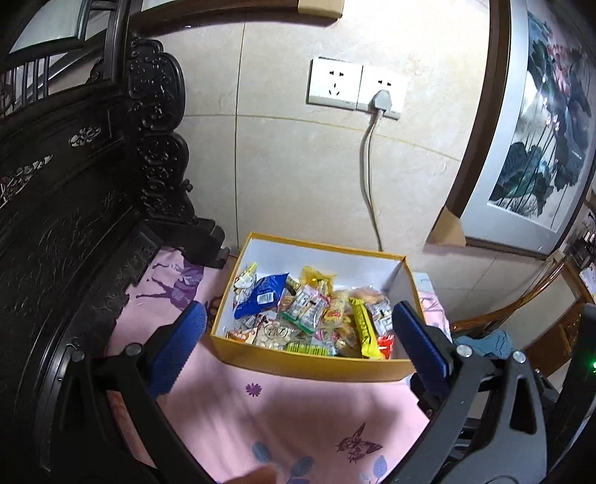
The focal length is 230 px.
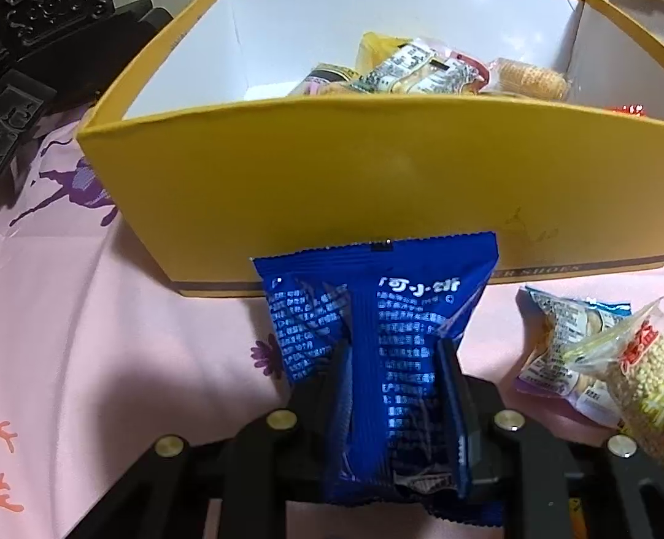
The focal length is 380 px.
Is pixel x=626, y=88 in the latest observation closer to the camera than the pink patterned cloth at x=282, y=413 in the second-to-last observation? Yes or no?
Yes.
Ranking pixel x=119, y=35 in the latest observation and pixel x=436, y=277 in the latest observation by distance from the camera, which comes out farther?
Pixel x=119, y=35 in the latest observation.
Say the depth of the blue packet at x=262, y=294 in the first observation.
0.383 metres.
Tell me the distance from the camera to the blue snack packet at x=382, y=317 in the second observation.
0.120 metres.
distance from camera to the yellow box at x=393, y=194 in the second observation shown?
0.136 metres.
